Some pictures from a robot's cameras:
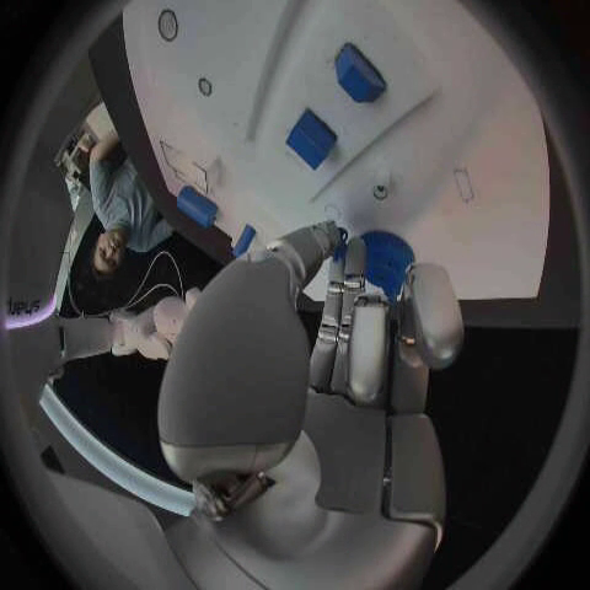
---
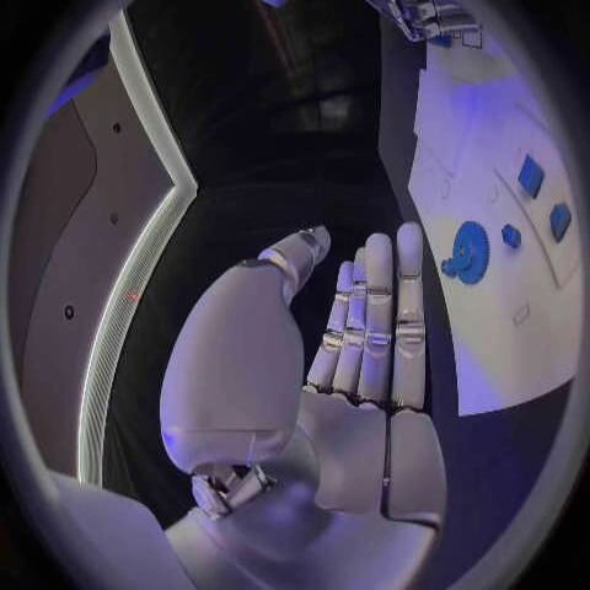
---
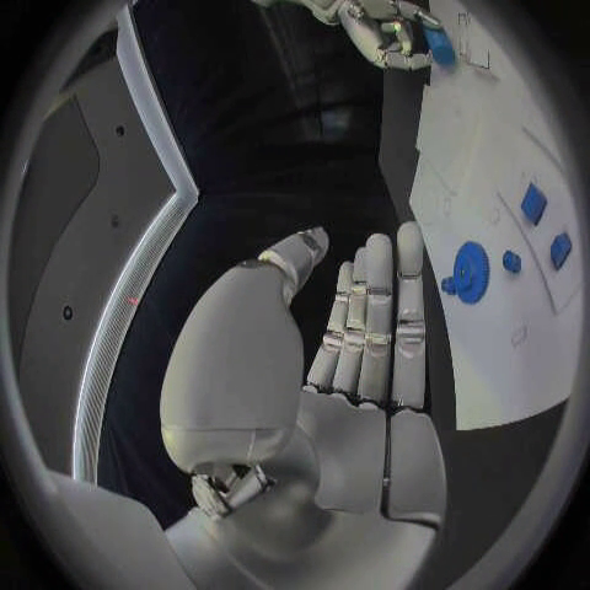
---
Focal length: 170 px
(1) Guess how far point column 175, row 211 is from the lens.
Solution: 130.9 cm
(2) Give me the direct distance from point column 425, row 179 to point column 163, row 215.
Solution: 186.7 cm
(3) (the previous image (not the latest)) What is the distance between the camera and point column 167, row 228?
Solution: 122.9 cm
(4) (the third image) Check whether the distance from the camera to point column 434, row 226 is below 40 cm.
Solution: yes
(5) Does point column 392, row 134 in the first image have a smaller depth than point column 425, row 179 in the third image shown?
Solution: yes
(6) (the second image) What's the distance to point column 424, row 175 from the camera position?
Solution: 23.1 cm
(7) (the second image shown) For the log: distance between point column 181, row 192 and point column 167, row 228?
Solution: 36.7 cm
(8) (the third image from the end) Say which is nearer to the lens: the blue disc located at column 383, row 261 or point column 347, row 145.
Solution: point column 347, row 145
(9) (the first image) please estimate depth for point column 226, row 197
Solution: 19.0 cm
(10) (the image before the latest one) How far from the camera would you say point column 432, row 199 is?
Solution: 21.9 cm
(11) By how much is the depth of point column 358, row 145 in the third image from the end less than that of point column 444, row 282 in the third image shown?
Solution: 10.5 cm
